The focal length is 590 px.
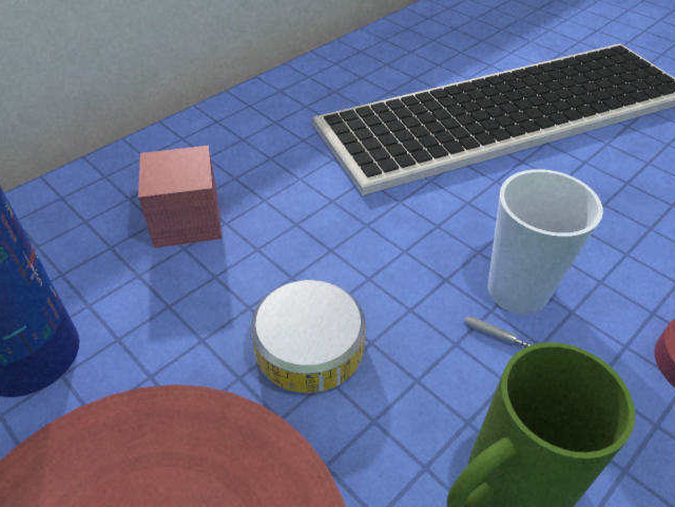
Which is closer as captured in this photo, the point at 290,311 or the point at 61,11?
the point at 290,311

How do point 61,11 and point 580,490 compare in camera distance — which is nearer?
point 580,490

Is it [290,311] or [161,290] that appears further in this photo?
[161,290]

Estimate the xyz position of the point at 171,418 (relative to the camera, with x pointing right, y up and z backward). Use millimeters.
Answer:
(-114, -113, -400)

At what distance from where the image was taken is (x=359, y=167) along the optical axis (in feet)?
1.93

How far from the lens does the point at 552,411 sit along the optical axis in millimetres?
377

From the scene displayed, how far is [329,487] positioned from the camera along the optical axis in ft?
1.20

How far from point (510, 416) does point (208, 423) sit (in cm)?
20.4

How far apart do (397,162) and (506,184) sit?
6.86 inches

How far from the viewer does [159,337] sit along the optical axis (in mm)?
462

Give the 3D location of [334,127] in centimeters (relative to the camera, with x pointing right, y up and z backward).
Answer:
(-0.3, 13.5, -63.0)

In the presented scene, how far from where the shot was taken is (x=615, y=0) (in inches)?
35.11

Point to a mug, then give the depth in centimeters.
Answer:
(560, 415), 37.4 centimeters

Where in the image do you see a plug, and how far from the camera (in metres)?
(494, 331), 0.460 metres

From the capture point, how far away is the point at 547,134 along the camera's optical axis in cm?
63.1

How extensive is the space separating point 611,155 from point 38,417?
58.9 centimetres

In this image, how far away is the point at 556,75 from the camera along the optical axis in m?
0.71

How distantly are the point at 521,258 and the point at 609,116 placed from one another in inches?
12.59

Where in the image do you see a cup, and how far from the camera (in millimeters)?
[533,250], 419 millimeters

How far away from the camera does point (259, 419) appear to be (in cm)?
39.6

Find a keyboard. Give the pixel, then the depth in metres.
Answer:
(495, 115), 0.648 metres
